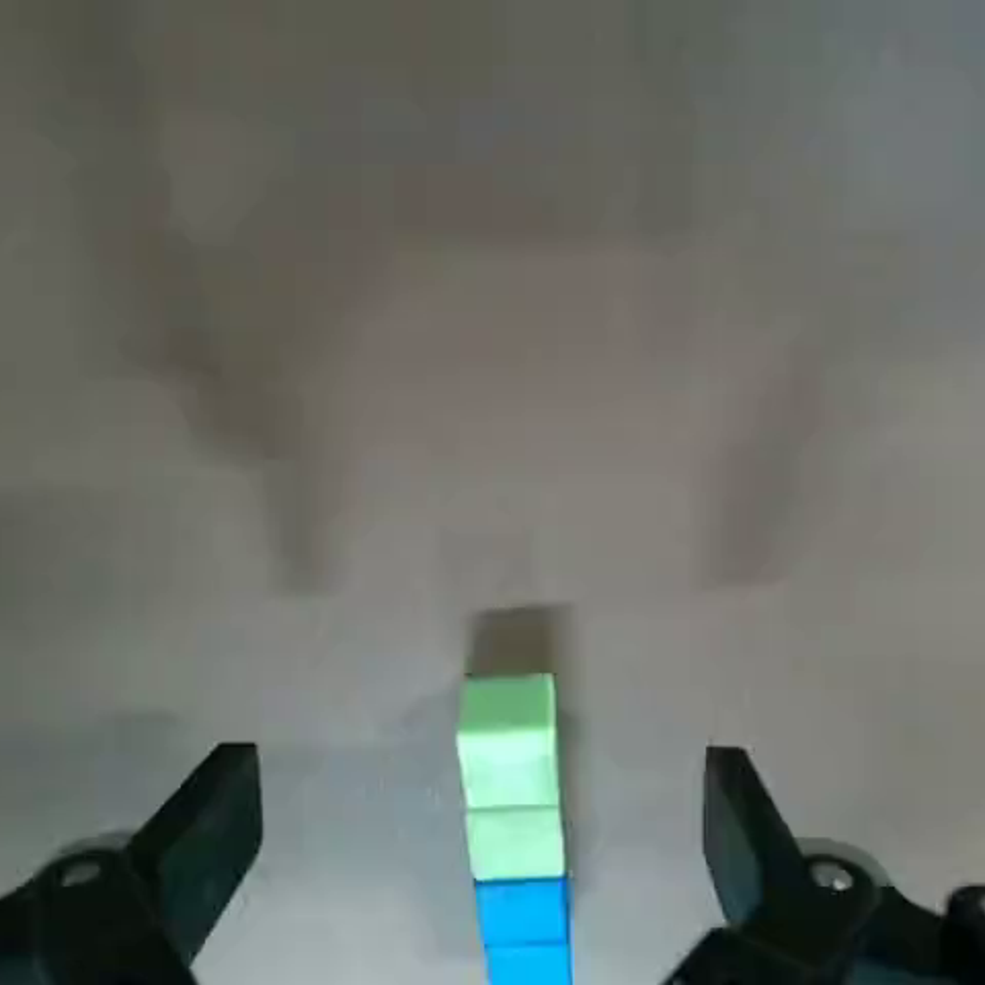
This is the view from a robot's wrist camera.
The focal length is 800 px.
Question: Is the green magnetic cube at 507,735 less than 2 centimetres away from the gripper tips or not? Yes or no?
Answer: Yes

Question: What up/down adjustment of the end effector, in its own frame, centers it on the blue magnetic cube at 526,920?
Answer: Down: 4.5 centimetres

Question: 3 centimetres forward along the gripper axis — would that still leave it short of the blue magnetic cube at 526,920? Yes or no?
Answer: No

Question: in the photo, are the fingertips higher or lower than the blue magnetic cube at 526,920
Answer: Higher

